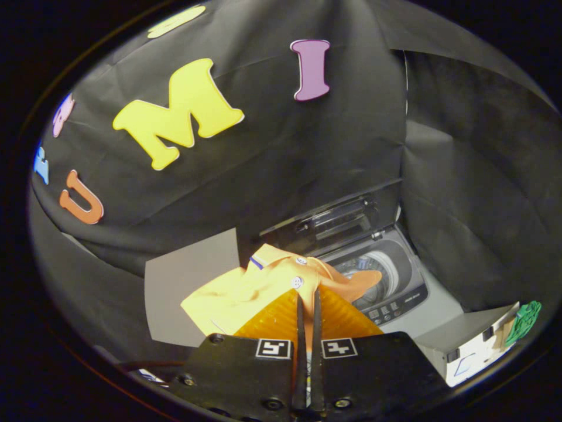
Prompt: Say the depth of the point at x=376, y=82. Use inches. Format: JSON
Response: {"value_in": 16.9}

Prompt: Tell me the distance from the viewpoint to the point at x=442, y=97. Use inches. Format: JSON
Response: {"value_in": 11.9}

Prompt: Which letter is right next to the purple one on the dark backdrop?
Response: The yellow M

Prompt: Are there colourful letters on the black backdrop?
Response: Yes, several colourful letters are on it.

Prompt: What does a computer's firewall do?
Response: Filters network traffic to block threats

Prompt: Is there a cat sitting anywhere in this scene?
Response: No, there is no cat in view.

